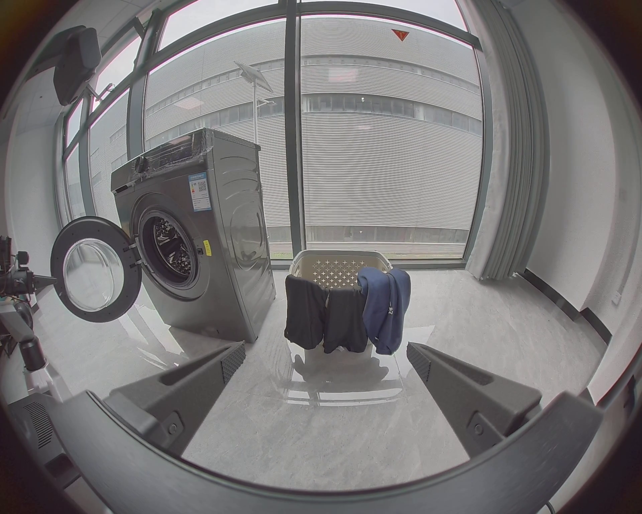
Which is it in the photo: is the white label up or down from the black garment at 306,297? Up.
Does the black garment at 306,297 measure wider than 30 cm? No.
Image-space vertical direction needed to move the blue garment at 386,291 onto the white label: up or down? Up.
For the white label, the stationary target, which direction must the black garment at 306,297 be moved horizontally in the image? Left.
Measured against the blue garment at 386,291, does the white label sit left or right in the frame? Left.
